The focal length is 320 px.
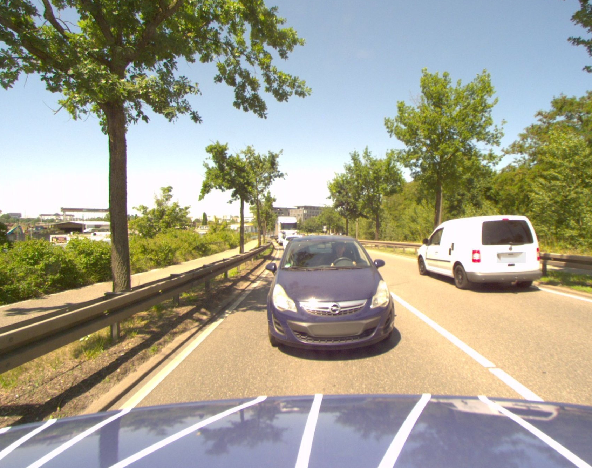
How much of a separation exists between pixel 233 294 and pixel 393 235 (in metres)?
37.0

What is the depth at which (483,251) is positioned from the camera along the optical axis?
21.4 feet

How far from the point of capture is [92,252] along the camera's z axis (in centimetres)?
1000

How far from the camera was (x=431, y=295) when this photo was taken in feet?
25.1

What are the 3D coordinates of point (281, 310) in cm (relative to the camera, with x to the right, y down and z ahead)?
(-16, 91, 383)

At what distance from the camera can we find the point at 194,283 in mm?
6427

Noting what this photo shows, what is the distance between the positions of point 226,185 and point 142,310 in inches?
476

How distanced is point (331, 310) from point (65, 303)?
6987 millimetres

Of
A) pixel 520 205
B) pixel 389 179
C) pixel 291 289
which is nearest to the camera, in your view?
pixel 291 289

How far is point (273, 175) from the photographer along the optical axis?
1113 inches

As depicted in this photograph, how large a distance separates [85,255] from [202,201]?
657 cm

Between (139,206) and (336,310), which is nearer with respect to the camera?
(336,310)

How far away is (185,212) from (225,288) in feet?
50.8

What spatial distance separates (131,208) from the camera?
73.8 ft

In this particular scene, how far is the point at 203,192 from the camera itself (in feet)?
51.8

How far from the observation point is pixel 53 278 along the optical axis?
8.63 meters

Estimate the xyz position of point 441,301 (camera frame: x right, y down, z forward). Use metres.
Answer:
(3.34, 1.53, 7.01)

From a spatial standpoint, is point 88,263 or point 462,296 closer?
point 462,296

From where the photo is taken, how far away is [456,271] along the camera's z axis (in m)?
7.67

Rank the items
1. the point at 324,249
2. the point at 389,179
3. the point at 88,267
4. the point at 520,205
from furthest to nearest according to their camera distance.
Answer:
the point at 520,205 → the point at 389,179 → the point at 88,267 → the point at 324,249

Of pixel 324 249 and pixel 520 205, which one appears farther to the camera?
pixel 520 205

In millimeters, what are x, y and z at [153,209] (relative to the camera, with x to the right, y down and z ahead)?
(-9728, -1661, 22912)

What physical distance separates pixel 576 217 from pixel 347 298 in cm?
2108
